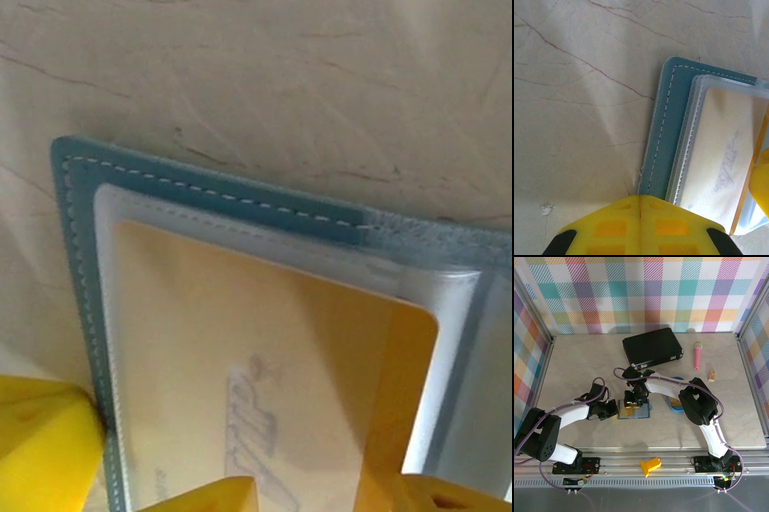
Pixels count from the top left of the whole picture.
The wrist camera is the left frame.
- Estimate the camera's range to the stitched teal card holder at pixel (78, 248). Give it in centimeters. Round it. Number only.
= 11
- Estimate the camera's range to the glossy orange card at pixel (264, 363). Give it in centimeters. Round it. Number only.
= 10
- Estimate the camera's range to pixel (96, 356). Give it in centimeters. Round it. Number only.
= 13
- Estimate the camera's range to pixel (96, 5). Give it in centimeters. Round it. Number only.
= 9
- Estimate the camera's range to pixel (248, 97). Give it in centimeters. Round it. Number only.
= 9
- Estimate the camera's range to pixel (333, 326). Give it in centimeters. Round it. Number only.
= 9
